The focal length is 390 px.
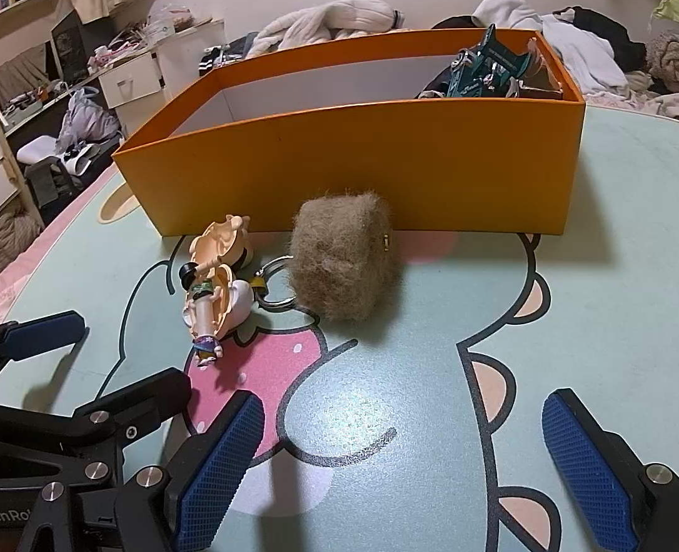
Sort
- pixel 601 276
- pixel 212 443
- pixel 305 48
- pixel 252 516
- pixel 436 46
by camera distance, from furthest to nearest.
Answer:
pixel 305 48, pixel 436 46, pixel 601 276, pixel 252 516, pixel 212 443

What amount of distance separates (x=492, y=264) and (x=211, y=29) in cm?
168.3

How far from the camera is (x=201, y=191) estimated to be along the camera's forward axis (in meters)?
0.194

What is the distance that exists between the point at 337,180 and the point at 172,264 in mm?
114

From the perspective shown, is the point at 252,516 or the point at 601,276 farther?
the point at 601,276

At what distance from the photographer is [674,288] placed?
11.7cm

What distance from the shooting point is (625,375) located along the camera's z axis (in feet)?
0.339

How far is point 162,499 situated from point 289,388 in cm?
7.4

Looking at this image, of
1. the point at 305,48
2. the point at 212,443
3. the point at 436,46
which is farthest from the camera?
the point at 305,48

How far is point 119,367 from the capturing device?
0.556 feet

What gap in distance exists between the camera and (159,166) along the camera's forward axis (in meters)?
0.188

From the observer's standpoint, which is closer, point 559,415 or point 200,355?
point 559,415

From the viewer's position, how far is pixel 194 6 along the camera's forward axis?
1.317 m

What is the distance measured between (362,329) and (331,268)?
3.0 cm

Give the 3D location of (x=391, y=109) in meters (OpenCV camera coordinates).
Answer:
(0.017, -0.061, 0.131)

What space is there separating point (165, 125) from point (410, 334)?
21.0cm

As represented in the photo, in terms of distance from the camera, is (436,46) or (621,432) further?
(436,46)

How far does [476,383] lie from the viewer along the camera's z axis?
12.0 cm

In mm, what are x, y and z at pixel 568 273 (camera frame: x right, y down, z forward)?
(93, -2, 138)

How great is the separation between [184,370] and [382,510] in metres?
0.103

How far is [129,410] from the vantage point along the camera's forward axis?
4.45 inches

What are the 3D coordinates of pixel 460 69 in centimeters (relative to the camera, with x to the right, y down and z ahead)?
(5.1, -9.4, 15.0)

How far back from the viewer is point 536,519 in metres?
0.084
